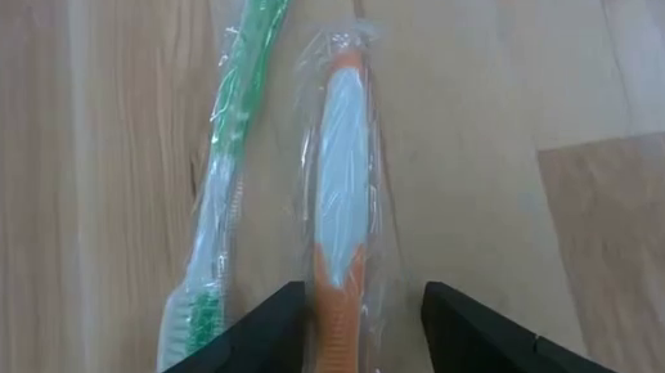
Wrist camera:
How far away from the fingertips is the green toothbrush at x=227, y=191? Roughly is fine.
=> Close to 0.05 metres.
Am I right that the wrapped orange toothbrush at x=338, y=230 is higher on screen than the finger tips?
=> Yes.
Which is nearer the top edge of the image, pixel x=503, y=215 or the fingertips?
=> Pixel x=503, y=215 is nearer the top of the image than the fingertips.
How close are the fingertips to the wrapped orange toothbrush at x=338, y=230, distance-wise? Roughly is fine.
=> About 0.02 metres.
